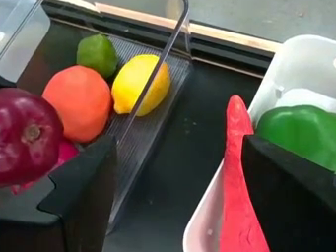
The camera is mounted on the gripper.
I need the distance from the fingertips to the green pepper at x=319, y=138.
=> About 15.4 centimetres.
